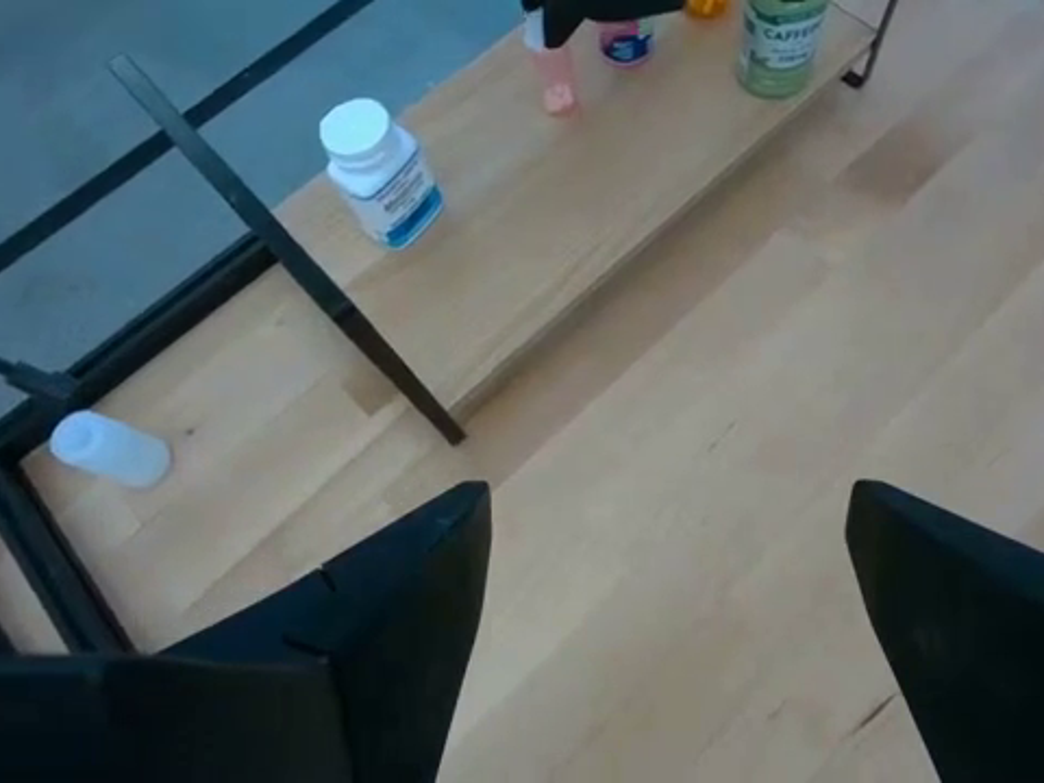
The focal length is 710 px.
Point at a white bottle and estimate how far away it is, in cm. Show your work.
Position in the image: (105, 446)
Edge pixels: (102, 474), (120, 423)
Size in the image = sqrt((120 - 102)^2 + (474 - 423)^2) = 54 px
Real size: about 3.2 cm
Distance = focal length * real size / size in the image = 710 * 3.2 / 54 = 42.1 cm
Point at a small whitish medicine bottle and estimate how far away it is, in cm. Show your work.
Position in the image: (381, 172)
Edge pixels: (340, 107), (421, 233)
Size in the image = sqrt((421 - 340)^2 + (233 - 107)^2) = 150 px
Real size: about 8.6 cm
Distance = focal length * real size / size in the image = 710 * 8.6 / 150 = 40.7 cm
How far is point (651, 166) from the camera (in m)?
0.461
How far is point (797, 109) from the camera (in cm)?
47.9
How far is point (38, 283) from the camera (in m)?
1.573
